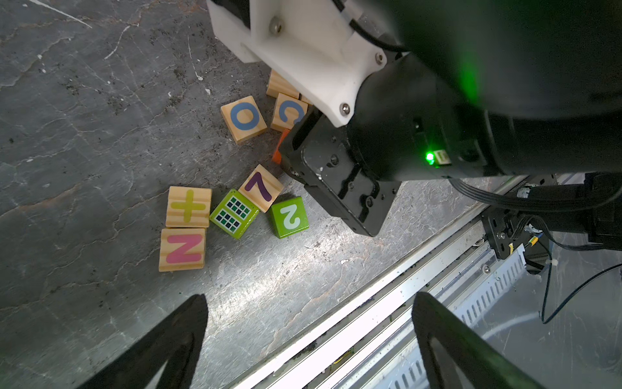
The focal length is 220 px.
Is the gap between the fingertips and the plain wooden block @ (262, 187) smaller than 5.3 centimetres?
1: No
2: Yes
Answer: 1
